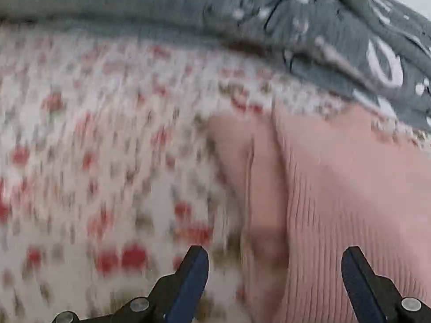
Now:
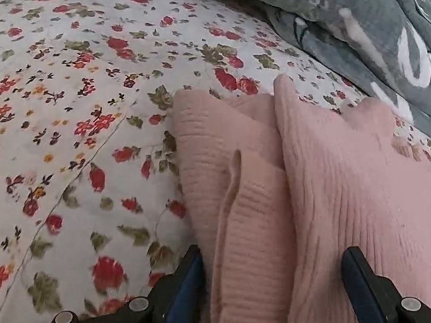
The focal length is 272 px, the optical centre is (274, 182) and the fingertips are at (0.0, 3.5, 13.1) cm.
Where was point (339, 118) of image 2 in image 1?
[326, 125]
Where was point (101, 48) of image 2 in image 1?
[149, 93]
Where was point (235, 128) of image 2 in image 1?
[249, 144]
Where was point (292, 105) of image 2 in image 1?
[283, 123]
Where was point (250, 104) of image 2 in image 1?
[257, 124]
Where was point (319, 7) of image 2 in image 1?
[299, 41]
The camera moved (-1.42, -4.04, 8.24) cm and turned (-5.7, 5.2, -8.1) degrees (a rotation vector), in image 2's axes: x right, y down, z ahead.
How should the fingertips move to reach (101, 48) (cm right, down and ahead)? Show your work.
In image 1: (149, 93)
Lens distortion: too large to triangulate
Estimated depth ≈ 14.3 cm
Right of the camera ≈ -12.0 cm
Down from the camera ≈ -9.3 cm
Offset = (right, down, depth) - fingertips = (-12.0, -9.3, 14.3) - (0.0, 3.5, 13.1) = (-12.0, -12.8, 1.2) cm
If I closed now, would that point be between the fingertips? no
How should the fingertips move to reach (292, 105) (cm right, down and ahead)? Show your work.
In image 1: (283, 123)
Lens distortion: small
With the camera's turn undone = (283, 123) rotated by (5.7, -5.2, 8.1) degrees = (269, 94)
Disparity in x = 269 - 292 = -23 px
Pixels from centre = 269 - 274 = -5 px
Depth = (focal length · move right - pixels from centre · move ahead) / disparity = (272 · (-1.42) - (-5) · 8.24) / (-23) = (-386.24 - (-41.2)) / (-23) = -345.04 / (-23) = 15.0 cm
Right of the camera ≈ 1.0 cm
Down from the camera ≈ -4.4 cm
Offset = (right, down, depth) - fingertips = (1.0, -4.4, 15.0) - (0.0, 3.5, 13.1) = (1.0, -7.9, 1.9) cm
If I closed now, would that point be between the fingertips? no
